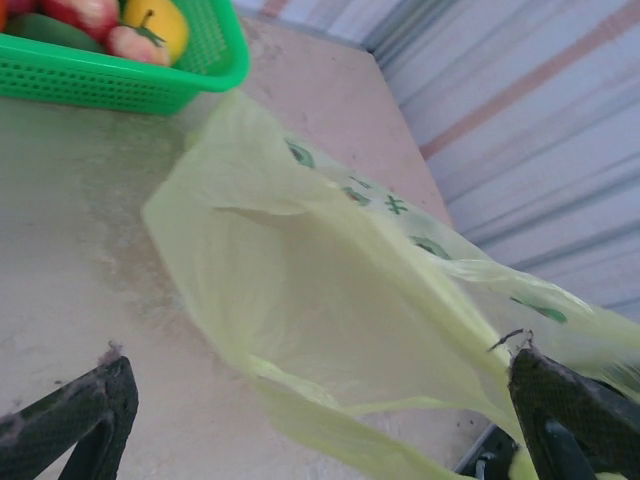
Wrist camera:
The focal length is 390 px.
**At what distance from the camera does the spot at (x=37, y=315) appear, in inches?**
The spot at (x=37, y=315) sits about 11 inches away.

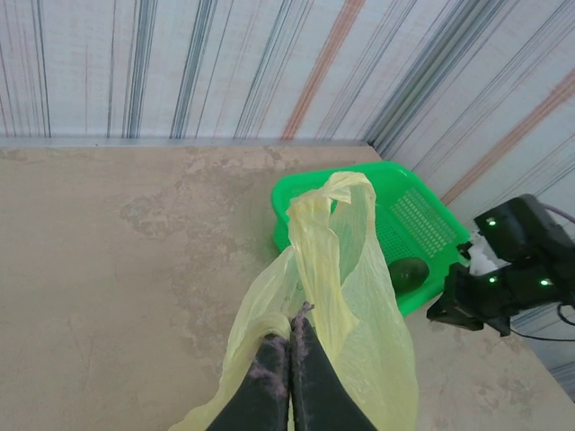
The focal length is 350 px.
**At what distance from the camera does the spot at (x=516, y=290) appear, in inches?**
The spot at (x=516, y=290) sits about 16 inches away.

